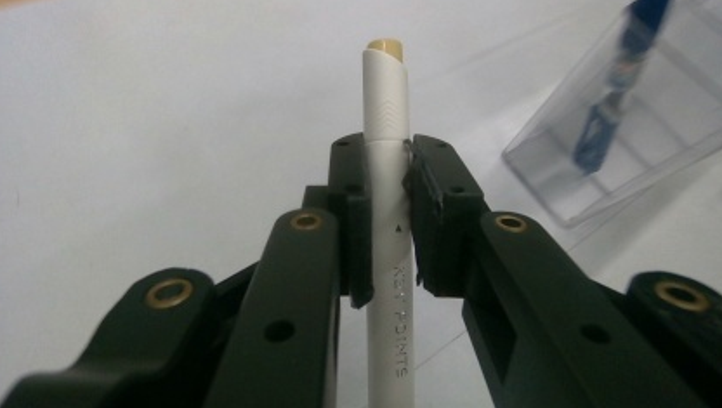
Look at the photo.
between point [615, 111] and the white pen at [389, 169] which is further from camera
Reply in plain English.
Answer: Comparing point [615, 111] with the white pen at [389, 169], the object at greater depth is point [615, 111].
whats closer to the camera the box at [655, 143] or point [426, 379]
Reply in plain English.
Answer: Comparing the box at [655, 143] and point [426, 379], the smaller distance from the camera belongs to point [426, 379].
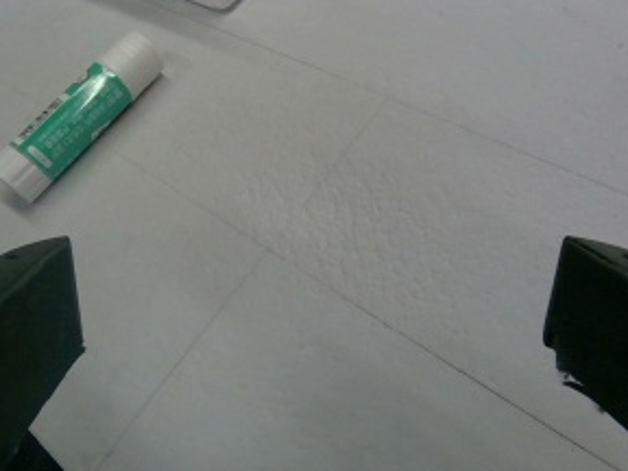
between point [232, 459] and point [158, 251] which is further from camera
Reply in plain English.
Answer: Comparing point [232, 459] with point [158, 251], the object at greater depth is point [158, 251].
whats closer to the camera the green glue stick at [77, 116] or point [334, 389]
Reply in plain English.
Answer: Comparing the green glue stick at [77, 116] and point [334, 389], the smaller distance from the camera belongs to point [334, 389].
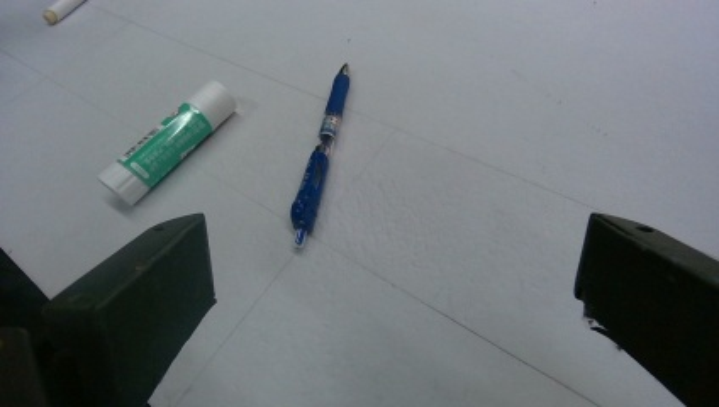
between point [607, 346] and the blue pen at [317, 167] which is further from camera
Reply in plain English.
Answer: Comparing point [607, 346] with the blue pen at [317, 167], the object at greater depth is the blue pen at [317, 167].
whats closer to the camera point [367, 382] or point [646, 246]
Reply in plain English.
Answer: Comparing point [367, 382] and point [646, 246], the smaller distance from the camera belongs to point [646, 246].
